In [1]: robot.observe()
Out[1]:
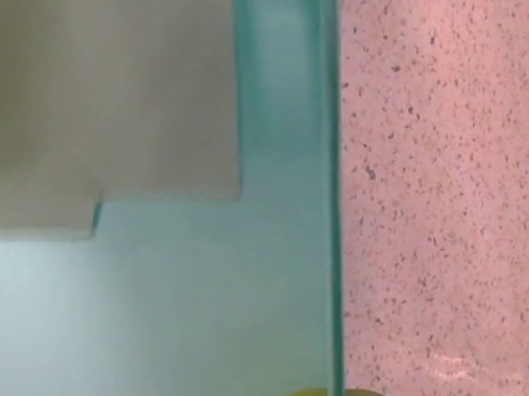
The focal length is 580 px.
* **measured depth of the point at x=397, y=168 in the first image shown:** 248 millimetres
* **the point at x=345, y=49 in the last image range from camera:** 221 millimetres
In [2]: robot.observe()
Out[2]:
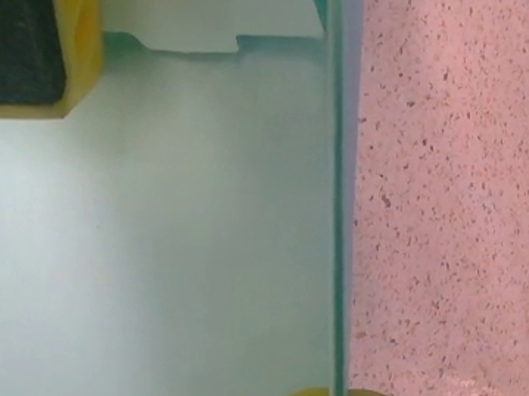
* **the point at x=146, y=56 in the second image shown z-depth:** 178 millimetres
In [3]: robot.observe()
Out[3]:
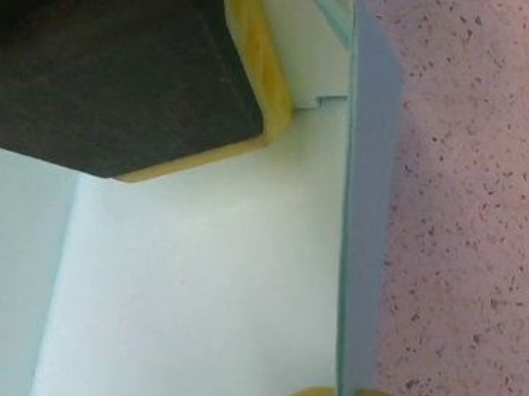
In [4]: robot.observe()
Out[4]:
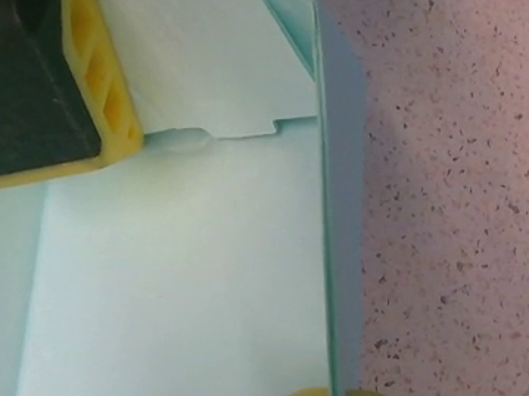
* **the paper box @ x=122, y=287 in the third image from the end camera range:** 172 millimetres
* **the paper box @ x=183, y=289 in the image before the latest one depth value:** 156 millimetres
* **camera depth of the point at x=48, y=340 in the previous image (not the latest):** 173 millimetres
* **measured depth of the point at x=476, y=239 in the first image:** 301 millimetres
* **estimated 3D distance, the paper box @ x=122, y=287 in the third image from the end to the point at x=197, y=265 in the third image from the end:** 23 millimetres
